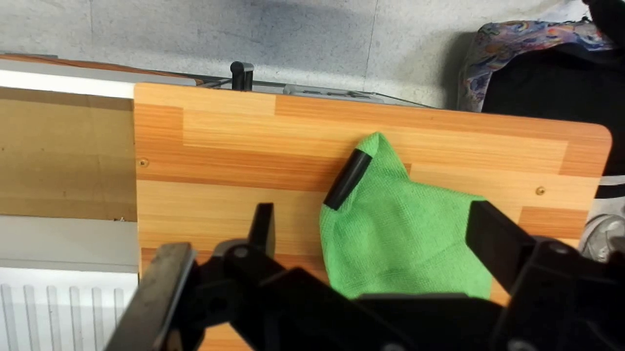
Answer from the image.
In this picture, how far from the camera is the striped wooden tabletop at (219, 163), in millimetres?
288 mm.
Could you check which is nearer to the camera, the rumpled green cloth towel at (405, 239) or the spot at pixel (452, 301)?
The spot at pixel (452, 301).
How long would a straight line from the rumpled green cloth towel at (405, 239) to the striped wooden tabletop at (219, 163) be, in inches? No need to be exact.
6 in.
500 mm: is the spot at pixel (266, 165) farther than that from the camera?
No.
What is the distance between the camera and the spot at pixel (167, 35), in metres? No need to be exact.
0.80 m.
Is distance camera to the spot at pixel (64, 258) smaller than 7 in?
No.
